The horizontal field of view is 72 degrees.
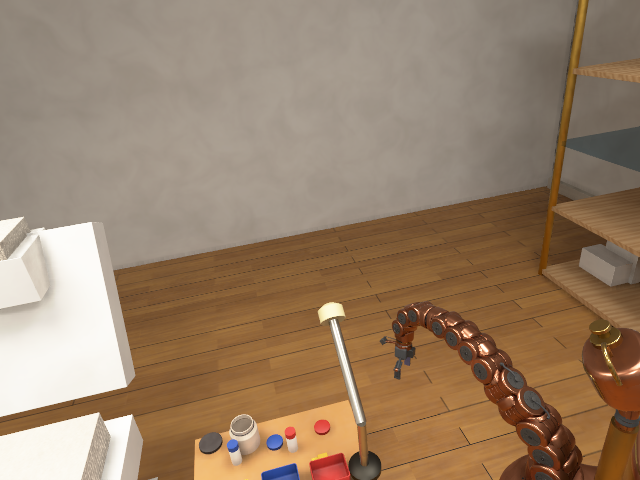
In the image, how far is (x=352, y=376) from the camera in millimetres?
1432

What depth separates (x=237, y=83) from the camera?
165.06 inches

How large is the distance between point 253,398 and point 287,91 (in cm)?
287.9

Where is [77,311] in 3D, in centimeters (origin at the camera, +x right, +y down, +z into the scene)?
(-87.7, 25.9, 159.5)

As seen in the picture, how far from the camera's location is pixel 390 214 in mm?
5195

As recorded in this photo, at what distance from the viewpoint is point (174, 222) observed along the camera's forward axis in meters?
4.635

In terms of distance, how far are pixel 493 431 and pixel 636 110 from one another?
3500 mm

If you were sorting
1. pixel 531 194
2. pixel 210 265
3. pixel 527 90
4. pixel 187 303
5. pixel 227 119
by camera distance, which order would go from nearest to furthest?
1. pixel 187 303
2. pixel 227 119
3. pixel 210 265
4. pixel 527 90
5. pixel 531 194

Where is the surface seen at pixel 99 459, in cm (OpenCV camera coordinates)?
(-69.5, 69.2, 139.0)

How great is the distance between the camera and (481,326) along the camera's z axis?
3.325 meters

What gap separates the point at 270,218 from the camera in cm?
486.6

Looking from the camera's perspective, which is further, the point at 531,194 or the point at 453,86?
the point at 531,194

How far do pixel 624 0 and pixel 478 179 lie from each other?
212.1 centimetres

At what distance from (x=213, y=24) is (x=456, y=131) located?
108.77 inches

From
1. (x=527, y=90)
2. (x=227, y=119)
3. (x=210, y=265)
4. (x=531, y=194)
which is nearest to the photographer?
(x=227, y=119)

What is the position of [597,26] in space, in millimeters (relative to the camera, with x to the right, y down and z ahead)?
(2786, -2144, 4427)

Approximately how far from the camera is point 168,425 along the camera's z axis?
279.3 cm

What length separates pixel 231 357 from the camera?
3299 mm

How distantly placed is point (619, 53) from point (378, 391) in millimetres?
3989

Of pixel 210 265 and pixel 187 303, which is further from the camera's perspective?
pixel 210 265

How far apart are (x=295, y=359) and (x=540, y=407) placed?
2.108 metres

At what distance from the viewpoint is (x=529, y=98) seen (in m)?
4.963
